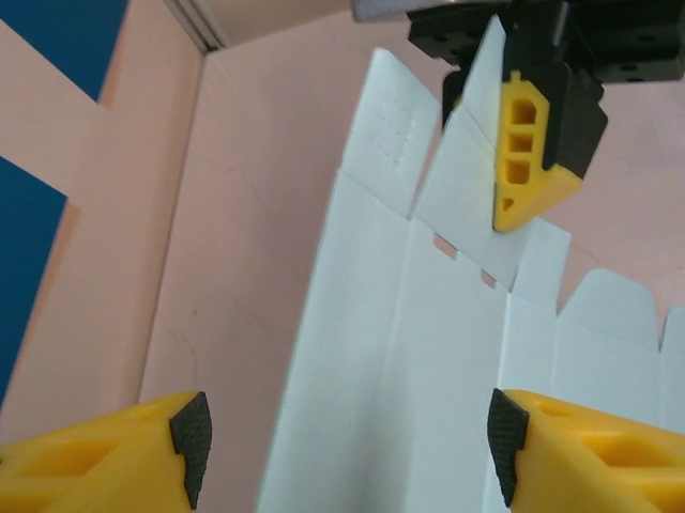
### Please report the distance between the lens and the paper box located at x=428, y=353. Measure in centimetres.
Roughly 16.0 cm.

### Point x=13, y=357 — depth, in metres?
It's roughly 0.343 m from the lens.

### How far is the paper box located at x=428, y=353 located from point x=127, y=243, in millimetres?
I get 426 mm.

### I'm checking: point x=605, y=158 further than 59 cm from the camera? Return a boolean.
false

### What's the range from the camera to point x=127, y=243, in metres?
0.479 m from the camera.

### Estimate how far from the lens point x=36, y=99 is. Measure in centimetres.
Looks like 39.8 cm.

